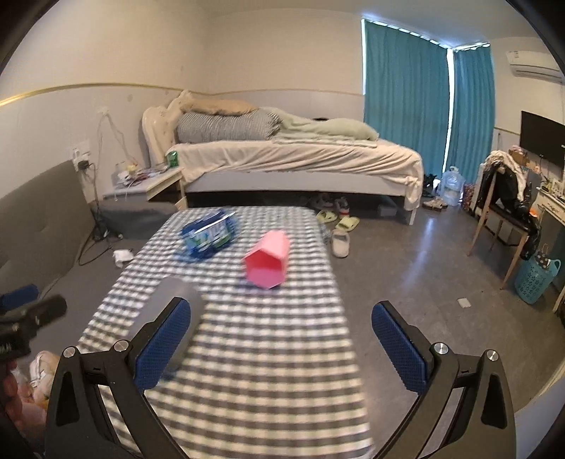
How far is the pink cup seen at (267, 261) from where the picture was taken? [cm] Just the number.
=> 30.7
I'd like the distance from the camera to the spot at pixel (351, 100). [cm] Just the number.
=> 243.1
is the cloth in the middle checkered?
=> yes, it has a checkered pattern.
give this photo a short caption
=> a gripper's view of a bedroom
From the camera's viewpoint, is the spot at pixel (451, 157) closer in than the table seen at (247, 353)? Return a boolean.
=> false
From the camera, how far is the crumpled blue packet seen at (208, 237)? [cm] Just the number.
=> 37.6
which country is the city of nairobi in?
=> kenya
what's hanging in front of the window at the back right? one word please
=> curtains
